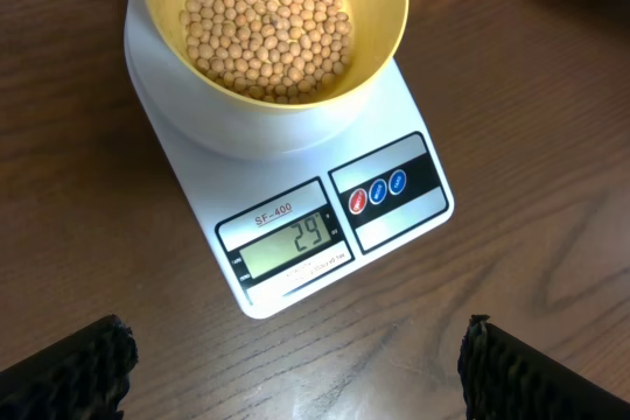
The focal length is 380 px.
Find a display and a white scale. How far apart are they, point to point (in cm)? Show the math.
Display: at (302, 235), depth ≈ 22.5 cm
White scale: at (313, 204), depth ≈ 22.6 cm
Difference across the image ≈ 1.9 cm
Depth difference = 22.6 - 22.5 = 0.1 cm
Straight-line distance = √(difference across the image² + depth difference²) = √(1.9² + 0.1²) = 1.9 cm
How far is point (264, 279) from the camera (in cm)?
22.0
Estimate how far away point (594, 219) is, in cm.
28.9
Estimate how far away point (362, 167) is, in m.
0.233
